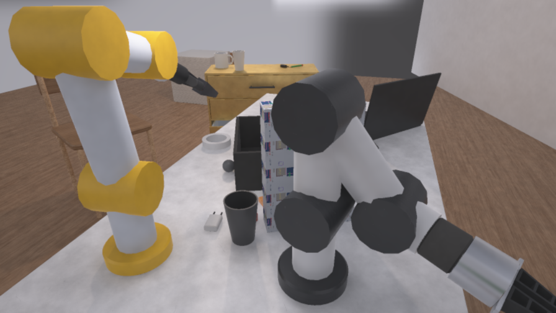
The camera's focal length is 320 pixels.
Q1. Compute the depth of the ball located at (228,166) in camera coordinates. In inches, please. Number only.
A1. 39.1

Q2. How far from the camera would you say the cup located at (242,217) is? In inches, please. Number only.
A2. 26.4

Q3. Which of the two, the charger located at (213,222) or pixel (554,312), is further from the camera?
A3. charger located at (213,222)

Q4. Find the depth of the laptop located at (399,105). In inches, please. Number only.
A4. 47.4

Q5. Along the viewing direction, how far away is pixel (360,237)? In inches, please. Number only.
A5. 21.6

